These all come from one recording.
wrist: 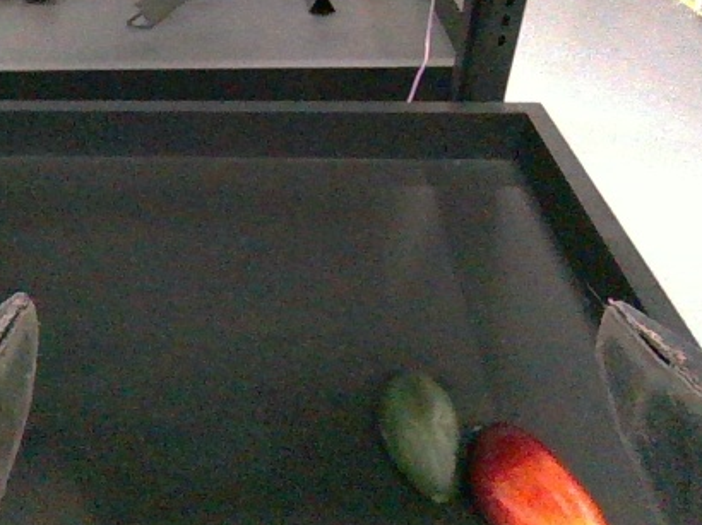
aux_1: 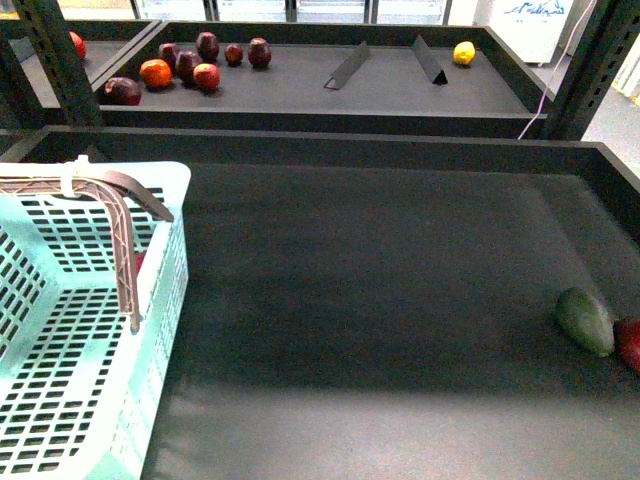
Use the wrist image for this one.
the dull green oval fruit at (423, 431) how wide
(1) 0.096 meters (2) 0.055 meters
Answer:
(2) 0.055 meters
